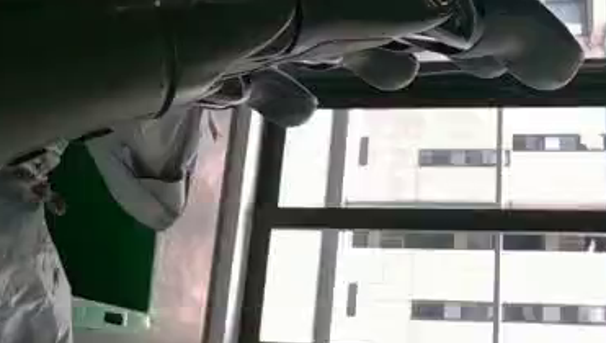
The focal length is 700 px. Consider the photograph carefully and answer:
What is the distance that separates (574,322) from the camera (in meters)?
2.433

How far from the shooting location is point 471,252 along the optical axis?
2.668 meters

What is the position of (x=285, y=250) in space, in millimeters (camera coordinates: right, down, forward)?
(-66, 323, 2840)

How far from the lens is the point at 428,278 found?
105.28 inches

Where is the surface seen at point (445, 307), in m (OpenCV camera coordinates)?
(0.547, 0.523, 2.605)

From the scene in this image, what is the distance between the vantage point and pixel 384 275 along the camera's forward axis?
272.8cm

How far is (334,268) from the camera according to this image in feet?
9.175

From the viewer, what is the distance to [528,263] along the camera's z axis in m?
2.585

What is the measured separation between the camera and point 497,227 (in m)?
2.672

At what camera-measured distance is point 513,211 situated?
2.663 metres

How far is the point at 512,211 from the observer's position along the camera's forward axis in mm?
2666
